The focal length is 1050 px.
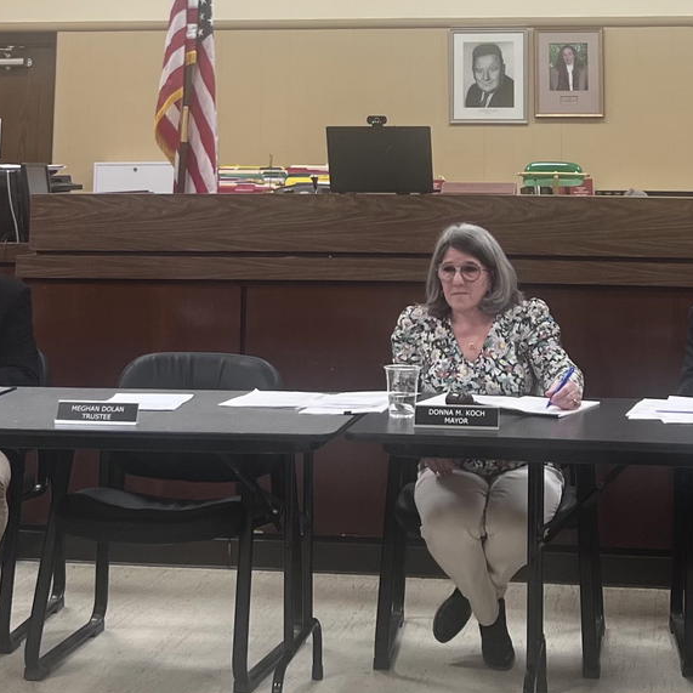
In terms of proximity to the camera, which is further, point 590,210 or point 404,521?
point 590,210

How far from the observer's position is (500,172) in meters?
5.92

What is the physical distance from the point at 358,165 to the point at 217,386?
0.99 m

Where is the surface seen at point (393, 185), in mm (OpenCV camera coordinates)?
(159, -541, 3527)

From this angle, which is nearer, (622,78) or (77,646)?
(77,646)

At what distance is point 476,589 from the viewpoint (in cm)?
244

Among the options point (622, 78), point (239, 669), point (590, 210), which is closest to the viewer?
point (239, 669)

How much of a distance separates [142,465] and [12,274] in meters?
1.29

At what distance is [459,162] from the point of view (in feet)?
19.6

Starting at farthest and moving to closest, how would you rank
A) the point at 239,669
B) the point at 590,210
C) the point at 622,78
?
the point at 622,78 → the point at 590,210 → the point at 239,669

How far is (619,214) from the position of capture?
3.43 meters

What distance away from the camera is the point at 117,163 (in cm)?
613

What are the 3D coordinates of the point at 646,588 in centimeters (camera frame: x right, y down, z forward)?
(97, 79, 341)

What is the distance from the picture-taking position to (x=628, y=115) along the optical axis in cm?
582

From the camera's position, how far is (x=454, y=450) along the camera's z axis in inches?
80.7

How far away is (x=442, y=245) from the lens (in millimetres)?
2883

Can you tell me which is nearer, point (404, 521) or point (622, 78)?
point (404, 521)

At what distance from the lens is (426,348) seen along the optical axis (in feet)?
9.35

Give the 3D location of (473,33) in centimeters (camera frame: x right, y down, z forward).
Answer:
(72, -176, 592)

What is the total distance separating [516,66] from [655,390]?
2965 mm

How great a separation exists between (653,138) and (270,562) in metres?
3.50

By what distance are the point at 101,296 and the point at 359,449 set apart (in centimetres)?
105

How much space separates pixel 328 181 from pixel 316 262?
1.51 ft
